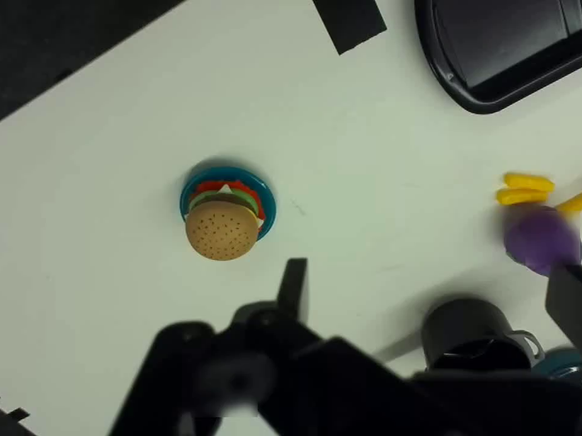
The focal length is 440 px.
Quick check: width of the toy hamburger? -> 9.4 centimetres.
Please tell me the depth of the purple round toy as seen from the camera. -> 46.5 centimetres.
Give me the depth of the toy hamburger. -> 42.4 centimetres.
